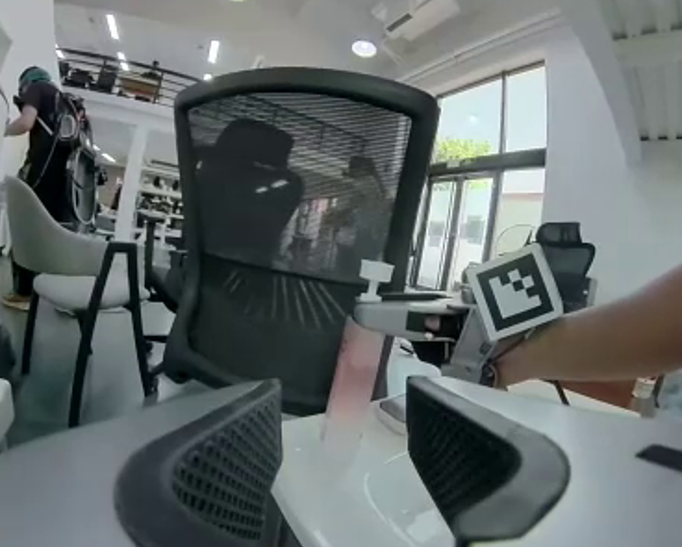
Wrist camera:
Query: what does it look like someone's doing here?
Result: handling things at a table with grippers
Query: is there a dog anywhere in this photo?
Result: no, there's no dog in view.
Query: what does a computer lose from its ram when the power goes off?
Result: everything stored in it
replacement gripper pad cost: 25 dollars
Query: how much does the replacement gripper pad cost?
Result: the replacement gripper pad costs 25 dollars.
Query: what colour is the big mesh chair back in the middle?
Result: the mesh chair back is black.
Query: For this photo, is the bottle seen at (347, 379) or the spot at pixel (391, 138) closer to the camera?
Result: Should be the bottle seen at (347, 379).
